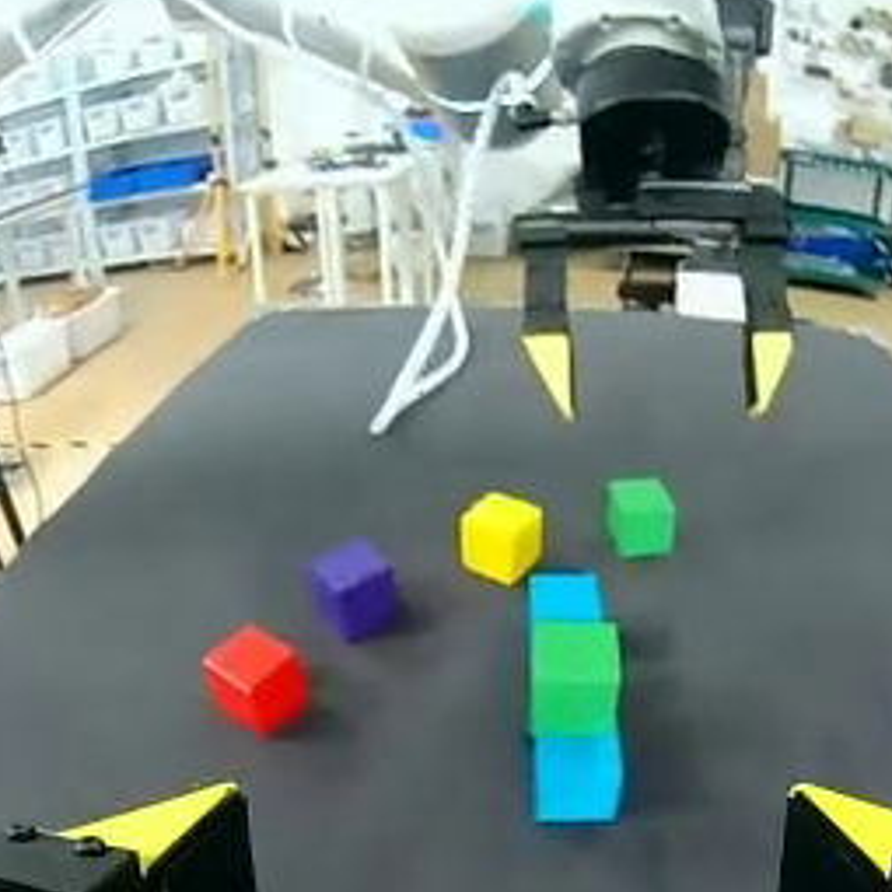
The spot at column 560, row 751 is 0.028 m above the table.
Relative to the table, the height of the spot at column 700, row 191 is 0.189 m.
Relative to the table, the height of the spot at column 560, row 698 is 0.049 m.
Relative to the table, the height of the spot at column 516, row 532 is 0.027 m.
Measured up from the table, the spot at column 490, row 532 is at 0.025 m.
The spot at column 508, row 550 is 0.019 m above the table.
